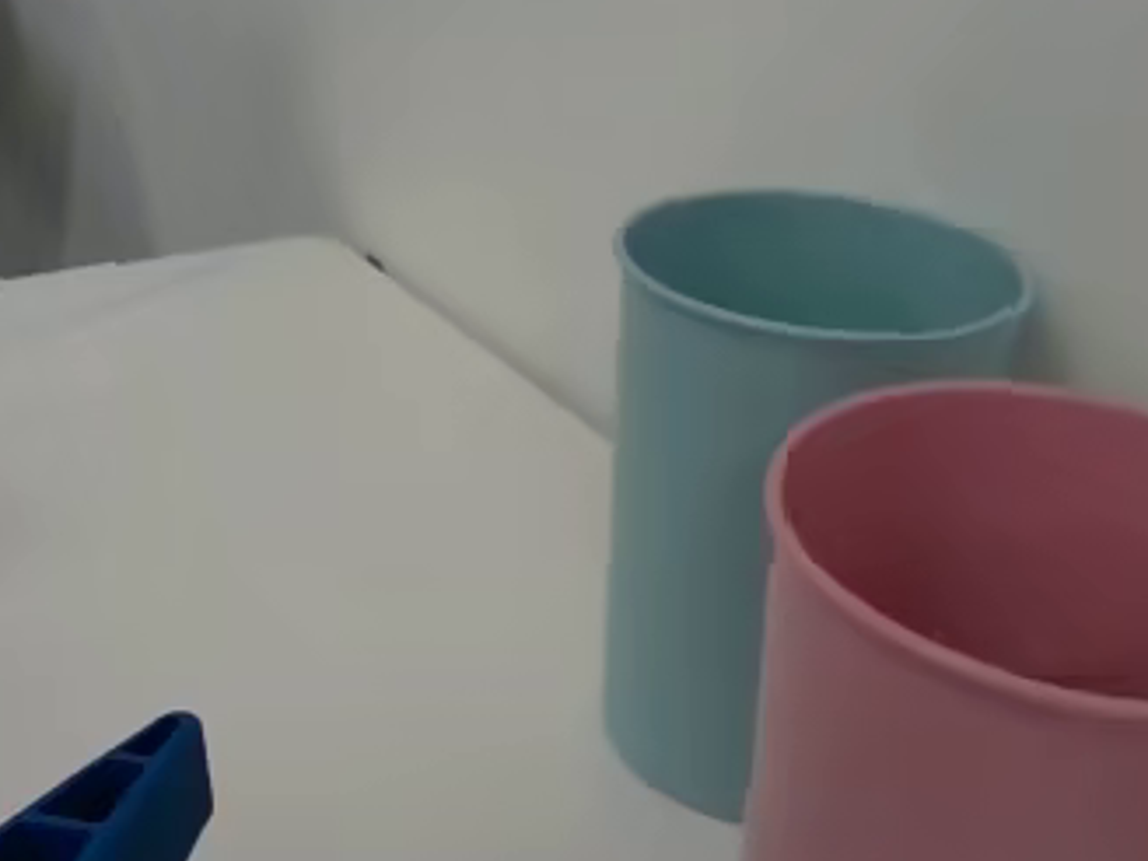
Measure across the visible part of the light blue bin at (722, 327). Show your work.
Physical span ≈ 22.4 cm
Opposite edges: (607, 648), (872, 203)
Apparent span = √((872 − 607)² + (648 − 203)²) = 518 px
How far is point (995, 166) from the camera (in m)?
0.577
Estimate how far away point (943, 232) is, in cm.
58.9
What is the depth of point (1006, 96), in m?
0.566
